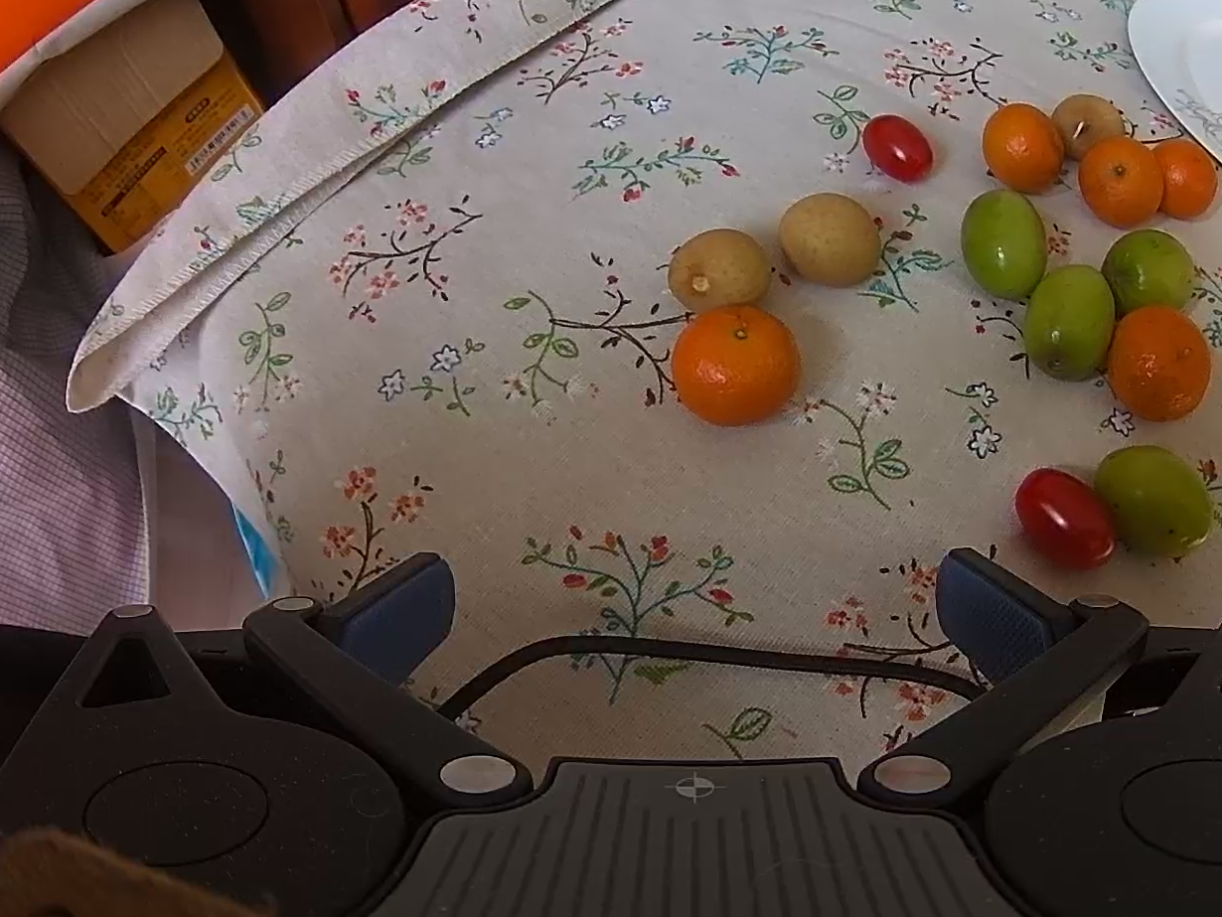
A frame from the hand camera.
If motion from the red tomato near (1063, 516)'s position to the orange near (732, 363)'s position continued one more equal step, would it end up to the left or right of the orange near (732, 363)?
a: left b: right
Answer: a
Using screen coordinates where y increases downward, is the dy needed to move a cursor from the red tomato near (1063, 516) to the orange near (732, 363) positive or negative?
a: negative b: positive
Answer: a
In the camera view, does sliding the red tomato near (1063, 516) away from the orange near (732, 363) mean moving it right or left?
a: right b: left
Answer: a
